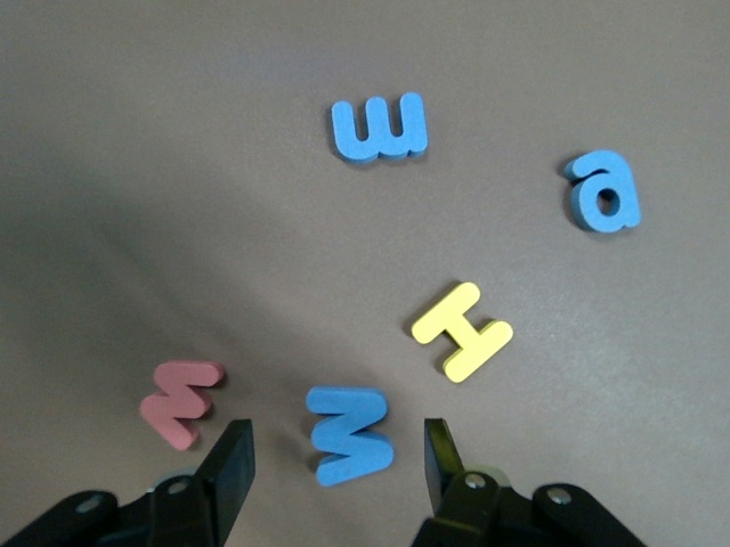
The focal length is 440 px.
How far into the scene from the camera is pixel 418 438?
183mm

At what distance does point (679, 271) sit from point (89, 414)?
0.254 meters

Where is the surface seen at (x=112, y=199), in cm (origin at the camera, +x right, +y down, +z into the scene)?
(-10.6, -3.1, 18.1)

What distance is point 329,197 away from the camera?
183mm

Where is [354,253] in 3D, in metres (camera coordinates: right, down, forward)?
(-0.005, -0.009, 0.183)

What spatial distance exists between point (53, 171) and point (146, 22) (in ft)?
0.241

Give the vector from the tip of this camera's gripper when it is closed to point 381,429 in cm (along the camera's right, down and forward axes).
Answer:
(1.7, 0.4, 1.9)

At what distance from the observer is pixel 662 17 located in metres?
0.186

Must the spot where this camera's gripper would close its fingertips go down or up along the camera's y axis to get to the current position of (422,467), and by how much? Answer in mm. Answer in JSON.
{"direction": "down", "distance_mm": 21}

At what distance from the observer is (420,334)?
0.175 metres

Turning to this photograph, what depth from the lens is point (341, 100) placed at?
18.3 cm

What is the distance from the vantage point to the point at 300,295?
18.2 cm

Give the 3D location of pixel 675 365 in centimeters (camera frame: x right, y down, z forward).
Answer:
(13.1, 3.8, 18.5)

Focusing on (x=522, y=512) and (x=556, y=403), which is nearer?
(x=522, y=512)

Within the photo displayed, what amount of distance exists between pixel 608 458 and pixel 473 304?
0.285 feet

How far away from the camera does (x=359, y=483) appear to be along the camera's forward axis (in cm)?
18.3

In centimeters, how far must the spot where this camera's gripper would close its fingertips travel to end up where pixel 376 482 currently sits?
3.6

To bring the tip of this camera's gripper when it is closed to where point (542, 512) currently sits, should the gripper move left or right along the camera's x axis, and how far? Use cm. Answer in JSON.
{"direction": "right", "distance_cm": 5.1}

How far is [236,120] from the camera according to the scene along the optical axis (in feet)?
0.599

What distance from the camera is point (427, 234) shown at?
7.22 inches

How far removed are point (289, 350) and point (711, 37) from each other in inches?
8.74

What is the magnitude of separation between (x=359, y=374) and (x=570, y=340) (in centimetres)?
9.0

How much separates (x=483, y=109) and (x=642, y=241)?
87 mm

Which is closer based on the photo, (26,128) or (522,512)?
(522,512)
